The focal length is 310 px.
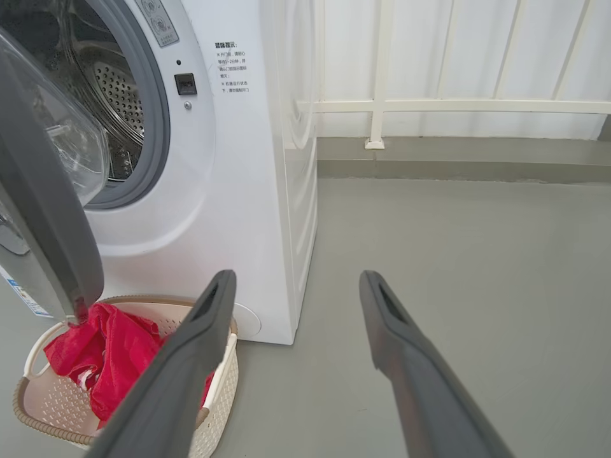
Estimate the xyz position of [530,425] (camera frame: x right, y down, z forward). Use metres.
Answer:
(0.317, 0.279, 0.450)

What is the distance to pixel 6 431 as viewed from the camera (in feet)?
1.502

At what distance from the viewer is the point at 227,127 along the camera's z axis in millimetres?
333

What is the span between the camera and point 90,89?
647 mm

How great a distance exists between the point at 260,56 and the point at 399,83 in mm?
944

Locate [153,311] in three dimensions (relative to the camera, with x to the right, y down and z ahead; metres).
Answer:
(-0.257, 0.140, 0.511)

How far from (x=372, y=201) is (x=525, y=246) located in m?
0.405

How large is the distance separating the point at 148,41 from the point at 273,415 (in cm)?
51.7

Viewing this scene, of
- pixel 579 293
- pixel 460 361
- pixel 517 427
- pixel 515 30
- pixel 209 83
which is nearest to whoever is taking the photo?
pixel 209 83

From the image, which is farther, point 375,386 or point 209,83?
point 375,386

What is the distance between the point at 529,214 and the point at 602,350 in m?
0.446

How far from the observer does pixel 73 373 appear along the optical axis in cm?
43.7

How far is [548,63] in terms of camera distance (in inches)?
39.86

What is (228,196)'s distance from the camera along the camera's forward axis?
15.10 inches

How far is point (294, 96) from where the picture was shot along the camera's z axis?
42.3cm

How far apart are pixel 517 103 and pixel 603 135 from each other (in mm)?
371

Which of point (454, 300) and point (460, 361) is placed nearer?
point (460, 361)

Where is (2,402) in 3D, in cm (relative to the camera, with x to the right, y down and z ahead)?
(-53.5, 30.8, 49.7)

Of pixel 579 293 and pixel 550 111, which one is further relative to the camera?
pixel 550 111

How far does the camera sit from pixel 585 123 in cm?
113.6

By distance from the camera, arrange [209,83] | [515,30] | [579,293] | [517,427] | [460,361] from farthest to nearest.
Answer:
[515,30] → [579,293] → [460,361] → [517,427] → [209,83]

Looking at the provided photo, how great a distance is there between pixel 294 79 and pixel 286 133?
0.298 feet

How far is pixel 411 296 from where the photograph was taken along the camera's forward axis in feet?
2.183
